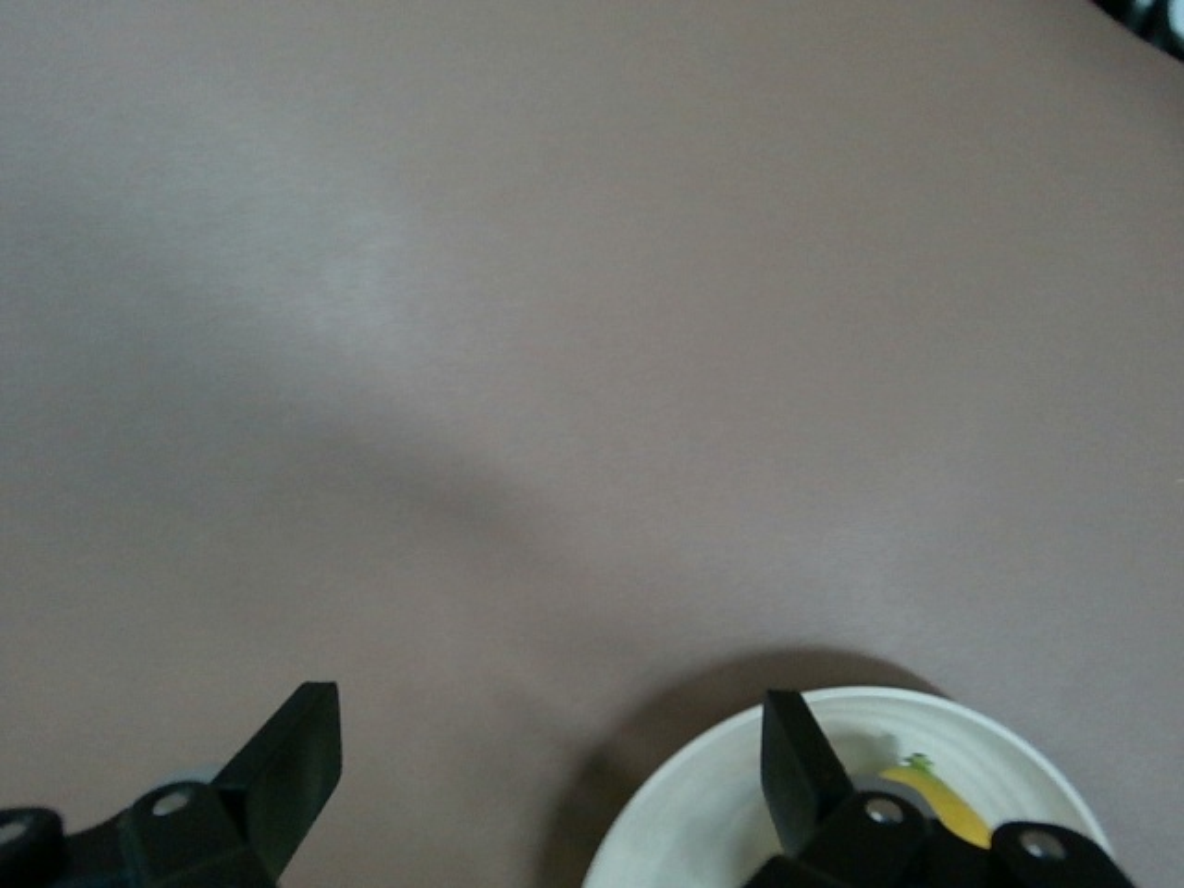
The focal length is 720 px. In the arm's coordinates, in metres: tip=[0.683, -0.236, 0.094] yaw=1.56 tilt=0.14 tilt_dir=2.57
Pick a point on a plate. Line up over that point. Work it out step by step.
Plate: pixel (724, 822)
Going straight down, the gripper lands at: (550, 631)
Error right in the image: about 0.061 m
Error up in the image: about -0.067 m
Image right, in the arm's axes = (cos(yaw), sin(yaw)) = (cos(1.56), sin(1.56)) = (0.011, 1.000)
Image up, in the arm's axes = (-sin(yaw), cos(yaw)) = (-1.000, 0.011)
Move = error right * image right + error up * image up = 0.061 * (0.011, 1.000) + (-0.067) * (-1.000, 0.011) = (0.068, 0.060) m
Goal = tip + move = (0.683, -0.236) + (0.068, 0.060) = (0.751, -0.176) m
Distance to move = sqrt(0.068^2 + 0.060^2) = 0.091 m
Already lined up (within 0.02 m)? 0.091 >= 0.02, so no
